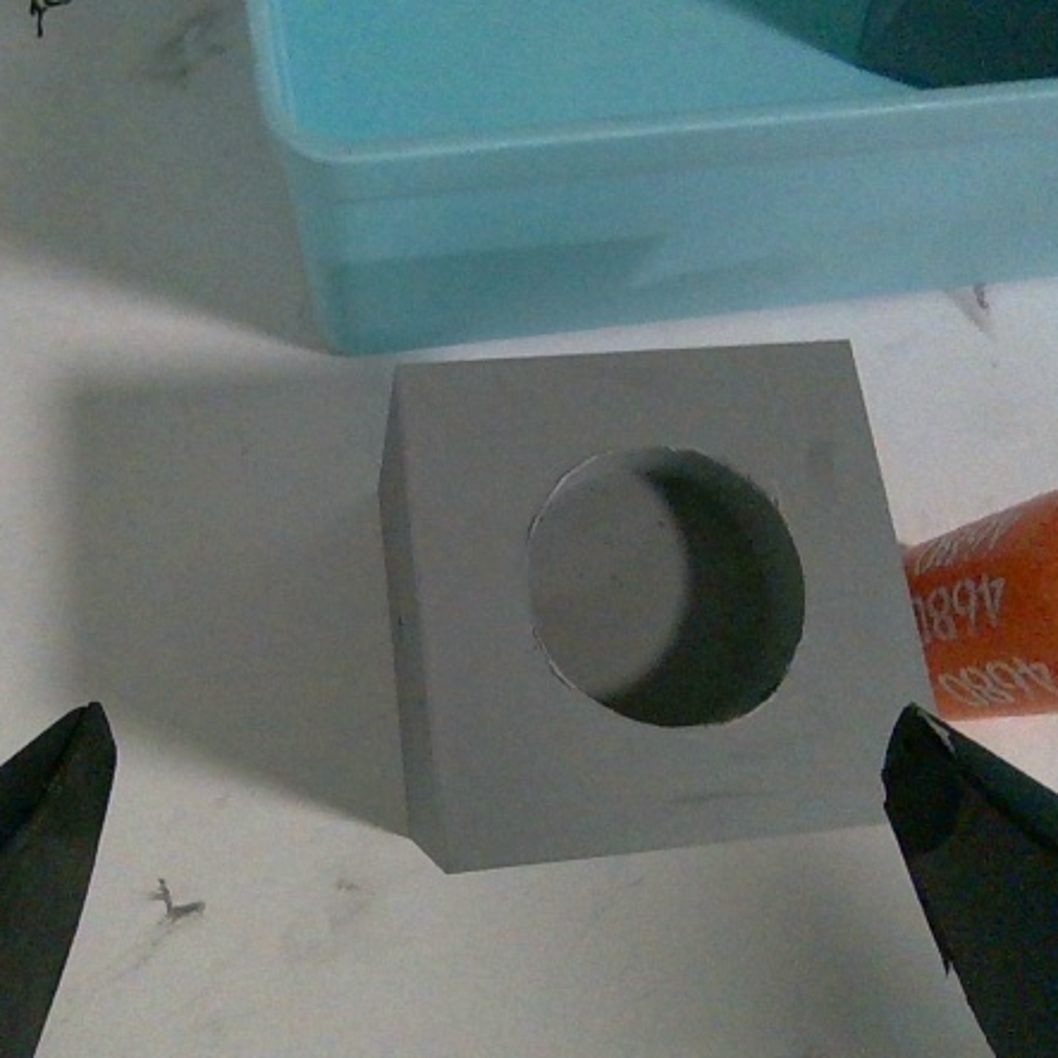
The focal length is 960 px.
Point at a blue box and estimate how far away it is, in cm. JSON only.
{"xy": [689, 84], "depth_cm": 29.3}
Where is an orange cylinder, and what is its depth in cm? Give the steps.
Location: (1040, 595)
Endpoints: (1030, 500), (1047, 709)
Size in the image = sqrt((1047 - 1030)^2 + (709 - 500)^2) = 210 px
Physical size ≈ 4.3 cm
Depth = focal length * physical size / size in the image = 960 * 4.3 / 210 = 19.7 cm
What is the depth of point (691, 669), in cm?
17.6
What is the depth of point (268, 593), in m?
0.245
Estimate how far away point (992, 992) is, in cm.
8.6
